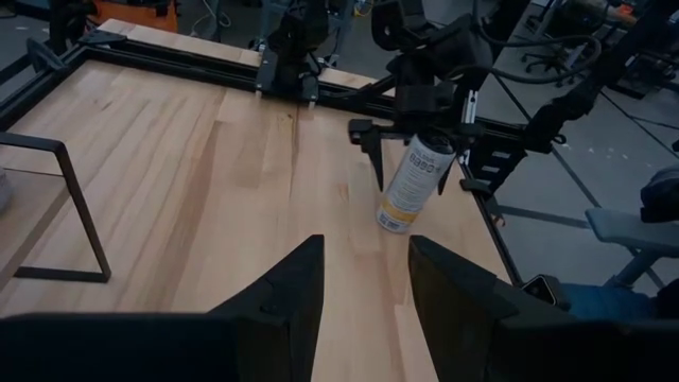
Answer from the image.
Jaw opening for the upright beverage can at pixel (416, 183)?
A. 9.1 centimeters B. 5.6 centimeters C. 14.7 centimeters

B.

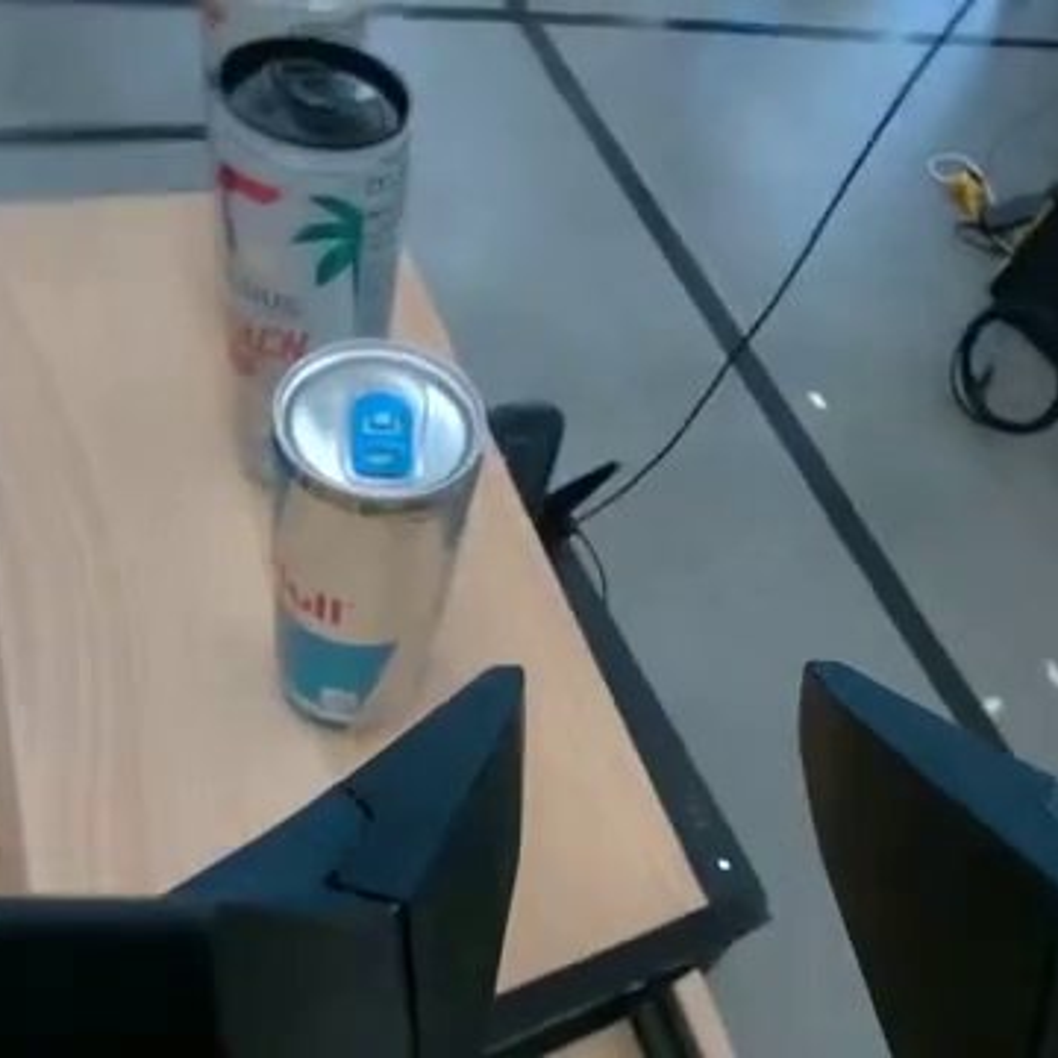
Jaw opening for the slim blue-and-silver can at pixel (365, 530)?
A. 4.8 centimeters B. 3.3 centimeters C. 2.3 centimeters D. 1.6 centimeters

A.

